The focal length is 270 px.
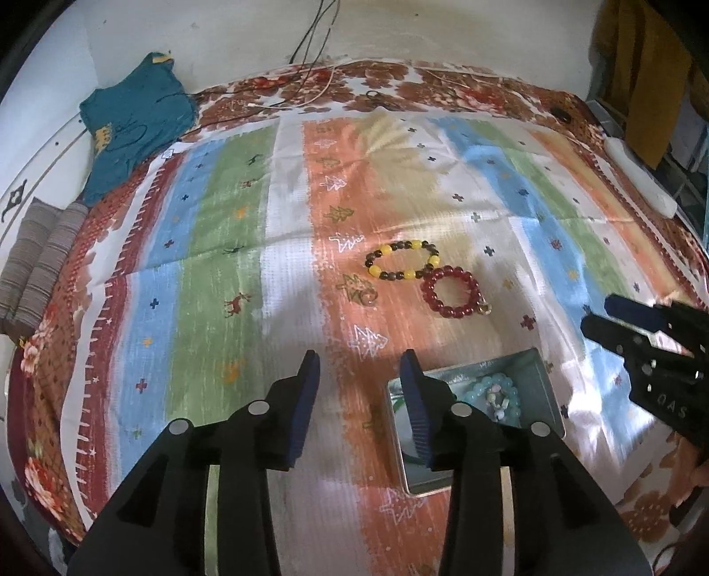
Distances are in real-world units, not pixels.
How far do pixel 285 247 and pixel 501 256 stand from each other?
0.932 ft

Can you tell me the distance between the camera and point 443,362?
263 mm

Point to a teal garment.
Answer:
[132, 115]

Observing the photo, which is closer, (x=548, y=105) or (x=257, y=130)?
(x=257, y=130)

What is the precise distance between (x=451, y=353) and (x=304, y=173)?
35.7 cm

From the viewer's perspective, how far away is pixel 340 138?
0.486m

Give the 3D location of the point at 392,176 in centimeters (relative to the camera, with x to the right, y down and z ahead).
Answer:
(5.5, -19.1, 41.9)

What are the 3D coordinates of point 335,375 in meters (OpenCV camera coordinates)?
(-0.023, 0.078, 0.247)

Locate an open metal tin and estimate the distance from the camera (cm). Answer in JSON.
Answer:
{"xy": [546, 384], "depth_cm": 18.2}

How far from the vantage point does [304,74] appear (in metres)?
0.674

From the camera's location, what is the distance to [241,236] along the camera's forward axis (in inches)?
13.48

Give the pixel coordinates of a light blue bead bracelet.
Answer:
(496,390)

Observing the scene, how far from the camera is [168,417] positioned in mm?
210

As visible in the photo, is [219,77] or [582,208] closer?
[582,208]

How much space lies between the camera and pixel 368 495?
7.34 inches

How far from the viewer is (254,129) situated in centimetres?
52.4

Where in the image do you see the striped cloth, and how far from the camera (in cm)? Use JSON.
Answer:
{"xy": [221, 265], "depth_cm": 31.1}

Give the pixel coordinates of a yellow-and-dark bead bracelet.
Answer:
(415,245)

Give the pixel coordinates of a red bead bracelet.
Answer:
(427, 288)

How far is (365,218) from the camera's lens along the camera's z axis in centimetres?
36.5

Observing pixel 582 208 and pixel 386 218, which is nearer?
pixel 386 218

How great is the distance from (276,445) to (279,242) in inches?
11.12

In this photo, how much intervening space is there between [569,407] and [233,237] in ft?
1.527
